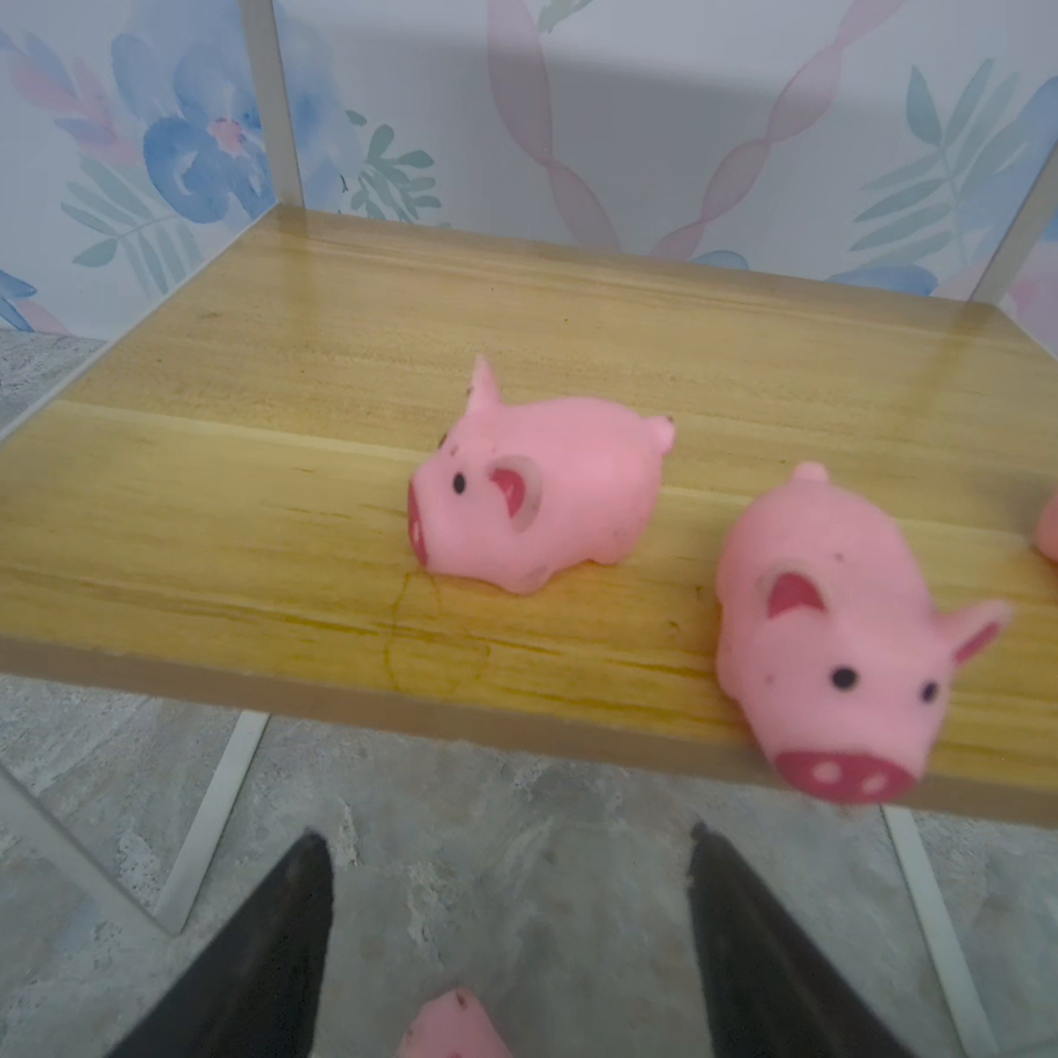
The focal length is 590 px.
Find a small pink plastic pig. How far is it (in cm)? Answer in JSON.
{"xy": [840, 659], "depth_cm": 7.8}
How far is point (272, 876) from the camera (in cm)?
8.2
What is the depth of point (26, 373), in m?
0.428
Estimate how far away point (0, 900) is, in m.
0.209
